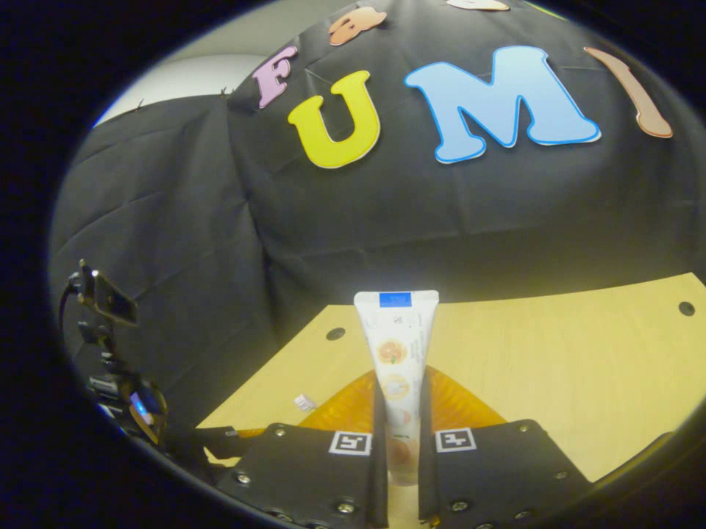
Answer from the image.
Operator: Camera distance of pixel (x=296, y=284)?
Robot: 0.924 meters
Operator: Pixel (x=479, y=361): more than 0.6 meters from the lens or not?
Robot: Nope
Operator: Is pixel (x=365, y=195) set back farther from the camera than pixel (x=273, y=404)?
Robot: Yep
